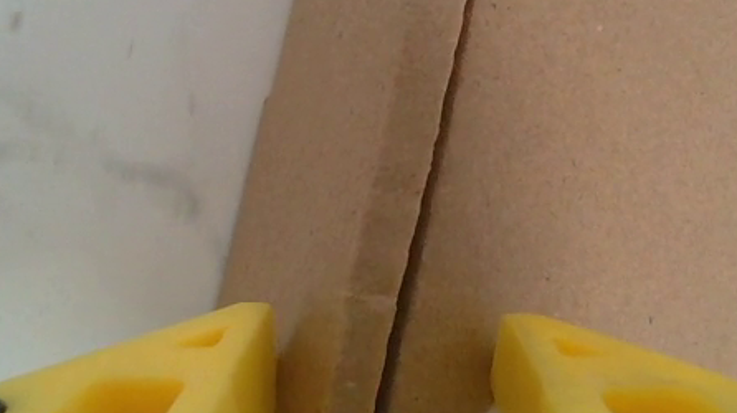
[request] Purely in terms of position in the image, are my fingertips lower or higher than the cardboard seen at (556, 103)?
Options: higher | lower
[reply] lower
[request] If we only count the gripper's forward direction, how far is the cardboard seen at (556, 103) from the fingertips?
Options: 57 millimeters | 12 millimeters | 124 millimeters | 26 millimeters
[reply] 26 millimeters
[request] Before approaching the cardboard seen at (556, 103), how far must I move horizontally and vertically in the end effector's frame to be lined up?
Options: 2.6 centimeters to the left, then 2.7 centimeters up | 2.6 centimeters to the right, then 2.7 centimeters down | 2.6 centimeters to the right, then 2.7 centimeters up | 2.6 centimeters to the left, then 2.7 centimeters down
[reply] 2.6 centimeters to the right, then 2.7 centimeters up
